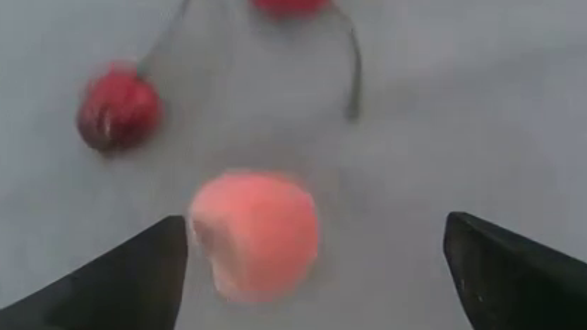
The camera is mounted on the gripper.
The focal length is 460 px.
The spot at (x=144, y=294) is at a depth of 3.1 inches.
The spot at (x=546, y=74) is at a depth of 5.0 inches.
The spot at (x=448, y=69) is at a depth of 5.0 inches.
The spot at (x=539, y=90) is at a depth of 5.0 inches.
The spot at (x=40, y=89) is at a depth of 5.1 inches.
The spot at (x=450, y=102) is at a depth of 5.0 inches.
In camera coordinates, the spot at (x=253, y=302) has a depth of 5.1 inches.
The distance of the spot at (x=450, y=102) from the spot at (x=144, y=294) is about 3.7 inches.
